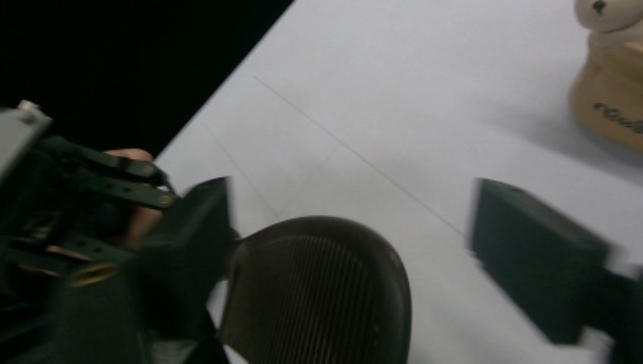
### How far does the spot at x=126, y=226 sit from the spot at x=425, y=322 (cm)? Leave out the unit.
20.6

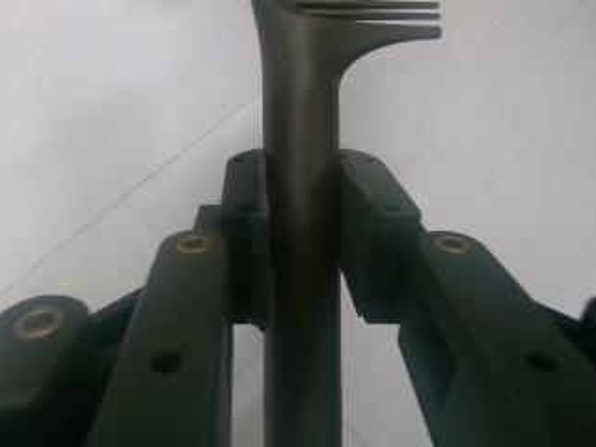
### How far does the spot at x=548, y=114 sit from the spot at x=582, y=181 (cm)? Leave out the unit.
4.3

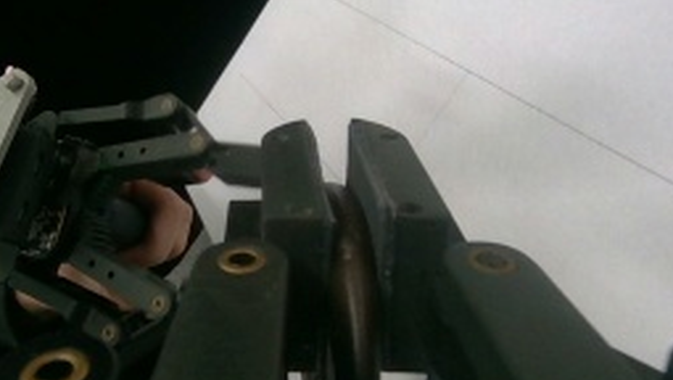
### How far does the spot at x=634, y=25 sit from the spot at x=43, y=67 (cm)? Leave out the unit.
97.4

